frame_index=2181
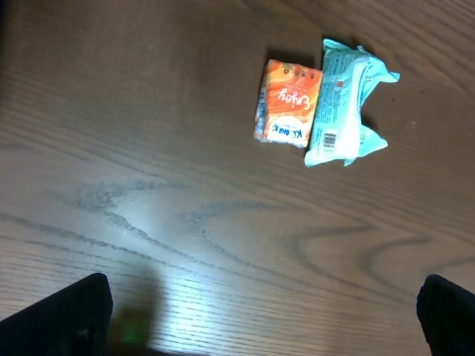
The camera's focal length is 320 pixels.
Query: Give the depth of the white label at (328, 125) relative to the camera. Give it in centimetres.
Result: 31.0 cm.
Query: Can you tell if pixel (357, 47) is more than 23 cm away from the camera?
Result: Yes.
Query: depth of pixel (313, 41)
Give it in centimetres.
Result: 32.4 cm.
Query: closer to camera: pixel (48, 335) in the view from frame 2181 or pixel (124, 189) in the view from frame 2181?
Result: Pixel (48, 335) in the view from frame 2181.
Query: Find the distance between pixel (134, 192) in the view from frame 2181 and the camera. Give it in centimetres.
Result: 32.4 cm.
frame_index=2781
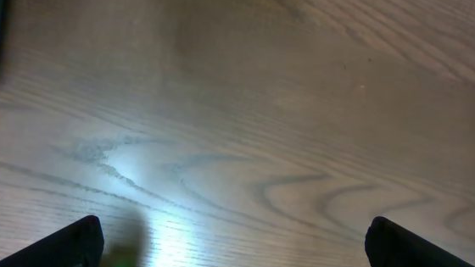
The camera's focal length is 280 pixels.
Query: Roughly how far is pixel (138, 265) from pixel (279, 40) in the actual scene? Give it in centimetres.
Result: 32.8 cm.
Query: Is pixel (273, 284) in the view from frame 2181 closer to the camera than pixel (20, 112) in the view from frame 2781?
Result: No.
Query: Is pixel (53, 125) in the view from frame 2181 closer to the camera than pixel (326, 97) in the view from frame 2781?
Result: Yes.
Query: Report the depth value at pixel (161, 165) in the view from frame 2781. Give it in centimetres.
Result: 32.6 cm.
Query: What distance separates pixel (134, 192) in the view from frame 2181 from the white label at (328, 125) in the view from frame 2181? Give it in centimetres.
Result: 20.2 cm.
